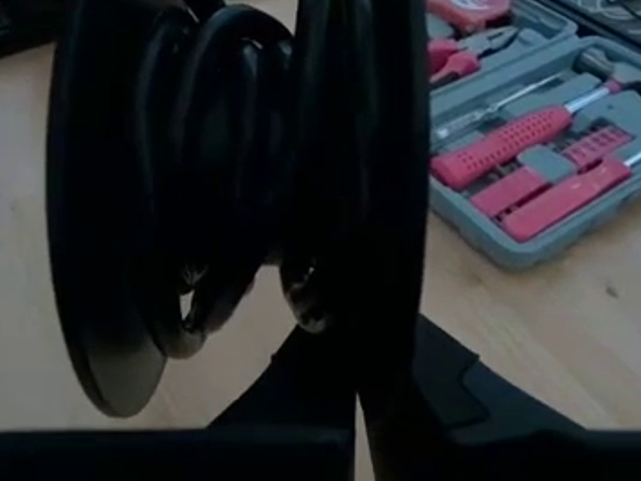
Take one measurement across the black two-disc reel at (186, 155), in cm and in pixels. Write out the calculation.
Real size ≈ 4.9 cm
Endpoints: (47, 155), (425, 155)
Apparent size = 425 - 47 = 378 px
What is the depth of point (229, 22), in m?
0.093
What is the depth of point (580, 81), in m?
0.402
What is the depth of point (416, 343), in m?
0.077
